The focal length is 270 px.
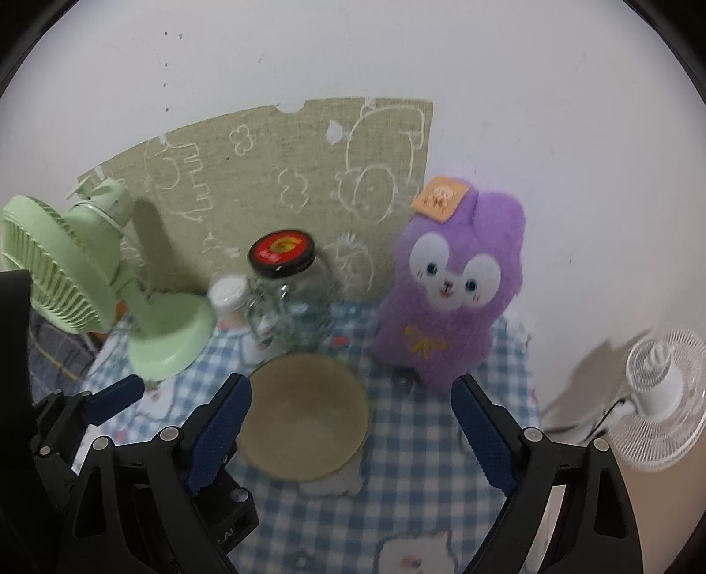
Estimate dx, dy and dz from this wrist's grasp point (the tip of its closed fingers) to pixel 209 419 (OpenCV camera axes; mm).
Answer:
(-50, 3, -51)

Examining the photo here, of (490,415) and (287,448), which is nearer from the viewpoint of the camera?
(490,415)

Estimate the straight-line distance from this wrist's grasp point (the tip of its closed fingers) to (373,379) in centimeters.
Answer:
19.4

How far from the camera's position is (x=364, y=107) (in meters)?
0.211

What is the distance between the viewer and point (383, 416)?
0.279 m

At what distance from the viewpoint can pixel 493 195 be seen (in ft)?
0.726

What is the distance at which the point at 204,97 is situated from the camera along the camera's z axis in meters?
0.204

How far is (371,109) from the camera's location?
0.213 metres

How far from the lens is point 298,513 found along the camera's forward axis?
0.206m

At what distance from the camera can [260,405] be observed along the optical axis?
0.796 feet

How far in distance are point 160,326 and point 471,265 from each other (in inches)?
16.87

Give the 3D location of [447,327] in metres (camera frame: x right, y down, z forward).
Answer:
(0.091, 0.023, 0.246)

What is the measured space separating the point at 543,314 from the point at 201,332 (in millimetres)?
534

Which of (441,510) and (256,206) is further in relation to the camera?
(256,206)

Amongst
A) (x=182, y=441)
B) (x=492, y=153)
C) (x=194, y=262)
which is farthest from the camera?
(x=194, y=262)

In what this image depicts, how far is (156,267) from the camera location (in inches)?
15.93

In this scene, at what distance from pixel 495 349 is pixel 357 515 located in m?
0.269

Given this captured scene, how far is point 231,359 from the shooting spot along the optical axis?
1.114 feet

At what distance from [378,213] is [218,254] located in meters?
0.243

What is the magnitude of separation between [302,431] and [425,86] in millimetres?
352

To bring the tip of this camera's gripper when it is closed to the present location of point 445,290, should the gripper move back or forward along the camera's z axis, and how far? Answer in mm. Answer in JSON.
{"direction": "forward", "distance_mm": 109}

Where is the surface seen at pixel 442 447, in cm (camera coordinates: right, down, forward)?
(9.8, 15.4, 24.9)

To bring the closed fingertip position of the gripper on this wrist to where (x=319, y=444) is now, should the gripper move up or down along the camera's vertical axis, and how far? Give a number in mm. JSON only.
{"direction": "down", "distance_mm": 96}

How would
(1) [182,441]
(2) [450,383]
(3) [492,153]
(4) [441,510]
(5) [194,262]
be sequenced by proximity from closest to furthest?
(1) [182,441]
(4) [441,510]
(3) [492,153]
(2) [450,383]
(5) [194,262]

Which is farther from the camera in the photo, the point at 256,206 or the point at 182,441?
the point at 256,206

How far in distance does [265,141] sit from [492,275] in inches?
10.50

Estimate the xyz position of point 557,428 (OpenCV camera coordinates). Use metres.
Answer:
(0.847, 0.516, 0.785)
